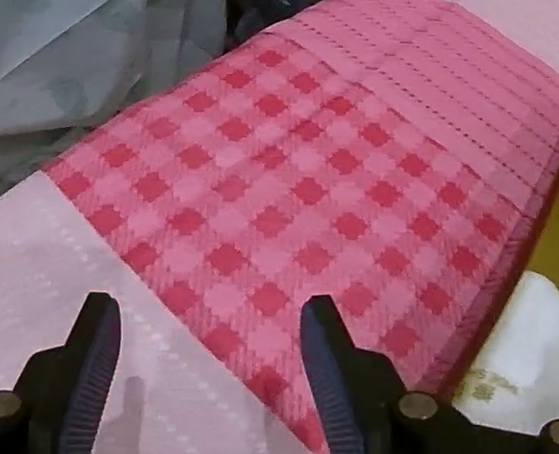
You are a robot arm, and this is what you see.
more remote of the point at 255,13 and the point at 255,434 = The point at 255,13.
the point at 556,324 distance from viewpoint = 19.5 cm.
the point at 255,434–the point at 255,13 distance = 69.1 cm.
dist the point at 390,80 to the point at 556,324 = 16.7 cm.
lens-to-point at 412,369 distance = 20.5 cm.
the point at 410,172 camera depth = 25.6 cm.
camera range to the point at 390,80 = 28.9 cm.
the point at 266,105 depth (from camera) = 26.7 cm.
